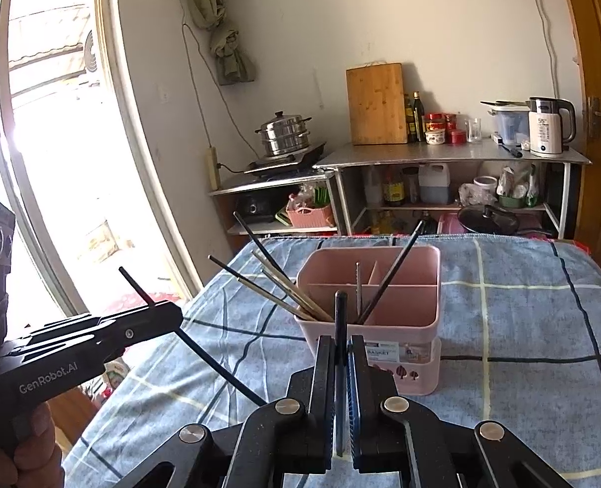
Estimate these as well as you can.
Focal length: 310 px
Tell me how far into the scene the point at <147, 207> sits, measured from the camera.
1.5 m
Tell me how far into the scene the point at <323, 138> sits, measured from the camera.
1.7 m
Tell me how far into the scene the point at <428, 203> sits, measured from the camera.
1.5 m
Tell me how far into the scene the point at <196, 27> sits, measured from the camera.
1.4 m
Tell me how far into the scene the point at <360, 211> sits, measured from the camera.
1.6 m
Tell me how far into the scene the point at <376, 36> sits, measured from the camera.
1.3 m
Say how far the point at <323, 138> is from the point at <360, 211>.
0.5 m
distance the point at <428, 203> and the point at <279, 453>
1.6 m
